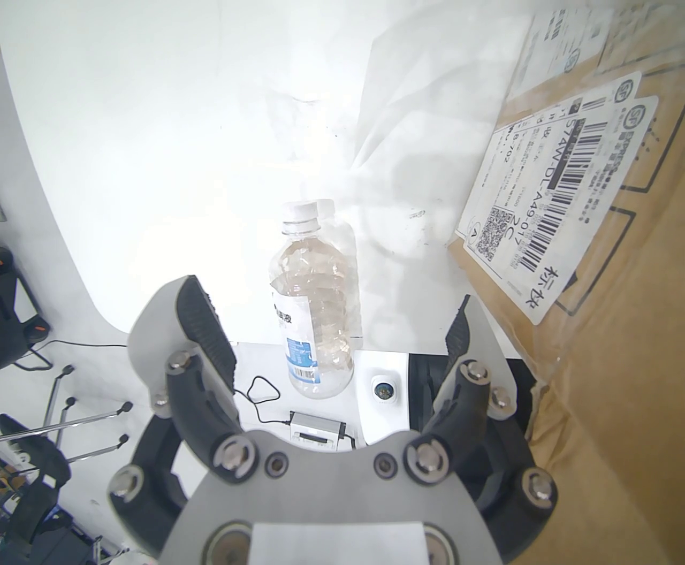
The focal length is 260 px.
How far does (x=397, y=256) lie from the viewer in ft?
0.777

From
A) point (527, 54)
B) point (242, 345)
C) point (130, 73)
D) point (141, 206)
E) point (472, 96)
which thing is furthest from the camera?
point (242, 345)

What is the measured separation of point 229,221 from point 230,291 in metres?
0.082

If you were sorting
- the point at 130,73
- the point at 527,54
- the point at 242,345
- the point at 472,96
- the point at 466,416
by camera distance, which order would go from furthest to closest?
the point at 242,345 > the point at 130,73 > the point at 472,96 > the point at 527,54 > the point at 466,416

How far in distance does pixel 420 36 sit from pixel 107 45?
275 millimetres

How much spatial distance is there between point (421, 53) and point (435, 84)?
2.3 cm

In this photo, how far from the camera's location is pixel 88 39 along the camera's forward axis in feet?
0.674

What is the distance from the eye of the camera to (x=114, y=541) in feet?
8.588

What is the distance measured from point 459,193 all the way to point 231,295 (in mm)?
251

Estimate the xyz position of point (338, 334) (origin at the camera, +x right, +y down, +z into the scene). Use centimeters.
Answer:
(0.5, 4.6, 23.9)

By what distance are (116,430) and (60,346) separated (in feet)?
2.246

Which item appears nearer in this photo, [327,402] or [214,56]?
[214,56]

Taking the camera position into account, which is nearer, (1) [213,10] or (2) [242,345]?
(1) [213,10]

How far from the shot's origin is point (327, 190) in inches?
8.84

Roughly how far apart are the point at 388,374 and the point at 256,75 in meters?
0.598

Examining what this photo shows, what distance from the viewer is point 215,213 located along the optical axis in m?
0.255

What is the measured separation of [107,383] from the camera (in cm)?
144.9

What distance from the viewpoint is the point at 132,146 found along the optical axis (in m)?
0.242

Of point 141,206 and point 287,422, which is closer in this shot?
point 141,206

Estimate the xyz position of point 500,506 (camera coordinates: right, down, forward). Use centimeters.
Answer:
(4.3, 5.7, 6.0)

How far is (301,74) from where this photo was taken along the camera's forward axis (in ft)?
0.630

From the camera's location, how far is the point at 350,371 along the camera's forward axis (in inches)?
10.10

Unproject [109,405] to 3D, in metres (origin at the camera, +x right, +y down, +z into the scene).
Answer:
(-1.426, 0.766, 1.535)
